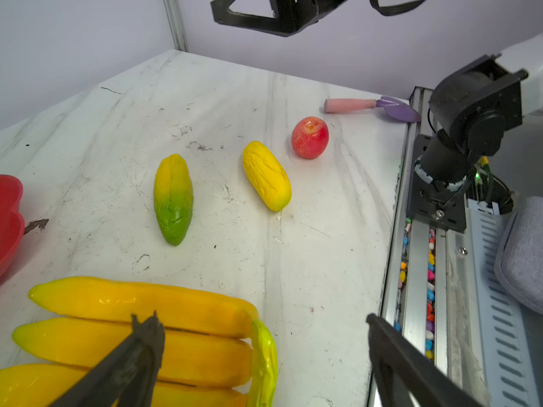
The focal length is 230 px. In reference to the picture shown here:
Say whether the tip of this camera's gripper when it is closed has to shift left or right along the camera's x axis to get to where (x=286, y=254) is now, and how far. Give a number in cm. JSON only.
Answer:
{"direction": "right", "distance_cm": 2.1}

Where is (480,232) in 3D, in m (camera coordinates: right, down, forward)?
(0.275, 0.036, 0.307)

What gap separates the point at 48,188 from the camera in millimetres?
343

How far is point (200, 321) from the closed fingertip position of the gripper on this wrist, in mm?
130

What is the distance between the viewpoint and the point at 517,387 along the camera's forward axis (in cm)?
20.8

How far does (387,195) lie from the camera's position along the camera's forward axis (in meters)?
0.349

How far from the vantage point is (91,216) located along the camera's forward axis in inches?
12.31

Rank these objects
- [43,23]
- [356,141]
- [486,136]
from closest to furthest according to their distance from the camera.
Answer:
[486,136] → [356,141] → [43,23]

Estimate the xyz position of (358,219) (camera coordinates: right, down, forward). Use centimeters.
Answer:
(12.0, 2.0, 32.0)

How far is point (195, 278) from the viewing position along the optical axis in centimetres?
26.3

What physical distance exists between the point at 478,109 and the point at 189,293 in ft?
1.127

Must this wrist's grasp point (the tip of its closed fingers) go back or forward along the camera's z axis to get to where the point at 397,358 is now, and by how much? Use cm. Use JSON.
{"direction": "back", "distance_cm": 1.9}

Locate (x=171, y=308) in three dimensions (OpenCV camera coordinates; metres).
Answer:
(-0.090, 0.088, 0.205)

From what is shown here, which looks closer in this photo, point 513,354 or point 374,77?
point 513,354

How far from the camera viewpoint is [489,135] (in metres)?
0.254

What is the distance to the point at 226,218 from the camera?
12.41 inches

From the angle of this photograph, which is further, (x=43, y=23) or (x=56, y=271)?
(x=43, y=23)

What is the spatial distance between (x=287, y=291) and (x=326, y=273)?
0.052 m

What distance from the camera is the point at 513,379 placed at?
0.694 ft

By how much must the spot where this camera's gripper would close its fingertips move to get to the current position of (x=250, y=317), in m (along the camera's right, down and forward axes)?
(-0.014, 0.035, 0.088)

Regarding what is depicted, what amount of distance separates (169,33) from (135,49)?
14.0cm

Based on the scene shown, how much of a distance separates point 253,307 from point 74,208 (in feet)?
0.992

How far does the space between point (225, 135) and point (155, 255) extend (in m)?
0.245

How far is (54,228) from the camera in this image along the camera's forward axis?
11.82 inches

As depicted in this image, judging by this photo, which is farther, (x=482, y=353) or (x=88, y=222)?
(x=88, y=222)

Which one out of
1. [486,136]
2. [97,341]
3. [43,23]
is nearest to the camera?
[97,341]

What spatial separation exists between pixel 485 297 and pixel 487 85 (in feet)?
0.700
